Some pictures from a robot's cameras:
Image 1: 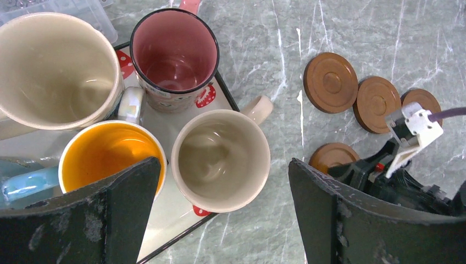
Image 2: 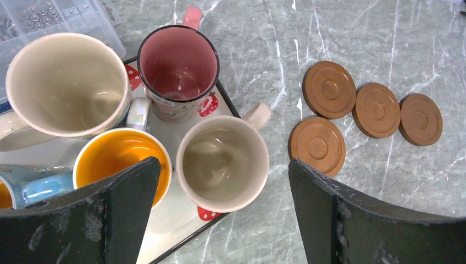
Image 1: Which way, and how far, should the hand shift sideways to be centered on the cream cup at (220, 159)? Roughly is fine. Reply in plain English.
With respect to the gripper tips, the lateral displacement of the cream cup at (220, 159) is 12 millimetres to the left.

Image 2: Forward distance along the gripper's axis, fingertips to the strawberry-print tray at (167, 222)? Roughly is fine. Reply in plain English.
The axial distance from the jaws to the strawberry-print tray at (167, 222) is 32 millimetres.

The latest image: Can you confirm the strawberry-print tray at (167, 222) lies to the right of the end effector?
No.

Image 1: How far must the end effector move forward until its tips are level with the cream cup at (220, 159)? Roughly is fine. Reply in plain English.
Along the gripper's pointing direction, the cream cup at (220, 159) lies ahead of the fingertips by 105 millimetres.

